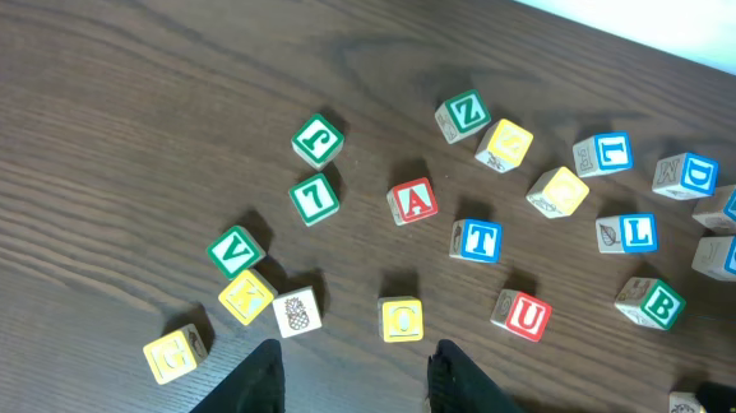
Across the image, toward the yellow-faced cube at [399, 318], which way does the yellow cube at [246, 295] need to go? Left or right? Right
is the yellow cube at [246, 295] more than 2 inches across No
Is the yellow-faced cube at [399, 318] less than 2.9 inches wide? Yes
